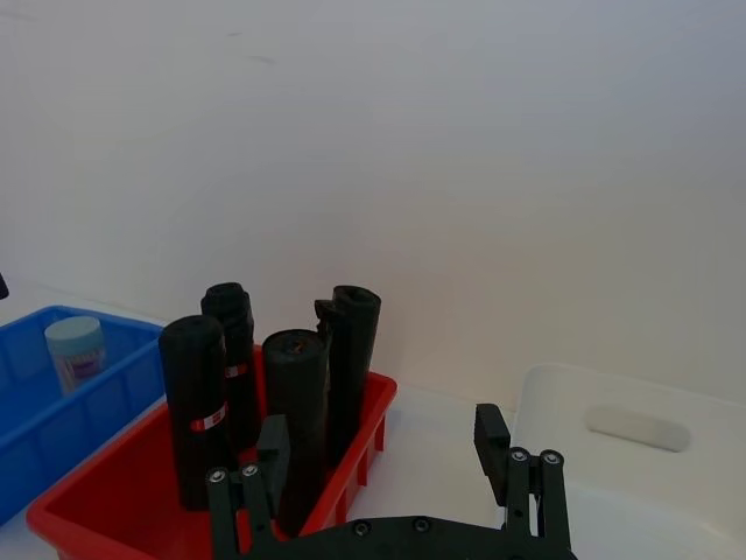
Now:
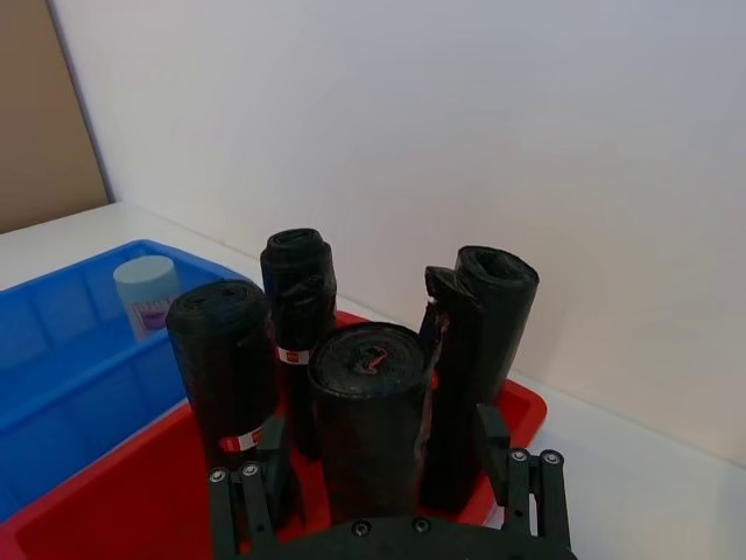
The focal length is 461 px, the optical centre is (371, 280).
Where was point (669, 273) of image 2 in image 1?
[459, 296]
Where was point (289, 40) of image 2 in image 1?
[192, 144]
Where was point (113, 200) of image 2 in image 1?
out of view
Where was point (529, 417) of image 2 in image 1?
[385, 393]
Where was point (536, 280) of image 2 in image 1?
[379, 302]
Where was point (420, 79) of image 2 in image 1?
[295, 178]
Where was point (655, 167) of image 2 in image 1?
[442, 234]
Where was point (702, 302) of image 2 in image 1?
[479, 312]
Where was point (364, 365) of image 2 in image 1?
[292, 349]
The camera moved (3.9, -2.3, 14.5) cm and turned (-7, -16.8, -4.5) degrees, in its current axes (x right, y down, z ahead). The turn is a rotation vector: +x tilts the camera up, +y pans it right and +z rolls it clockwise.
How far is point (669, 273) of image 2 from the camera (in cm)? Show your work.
Match in image 1: (459, 296)
Lens distortion: small
With the camera's turn undone = (459, 296) rotated by (7, 16.8, 4.5) degrees = (613, 251)
Disparity in x = 613 − 669 = -56 px
Pixels from centre = 613 − 371 = 242 px
Depth = (focal length × move right − pixels from centre × move ahead) / disparity = (461 × 3.9 − 242 × 14.5) / (-56) = (1797.9 − 3509) / (-56) = -1711.1 / (-56) = 30.6 cm
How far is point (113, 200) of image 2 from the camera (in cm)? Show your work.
Match in image 1: out of view, so can't triangulate
Depth ≈ 80.3 cm
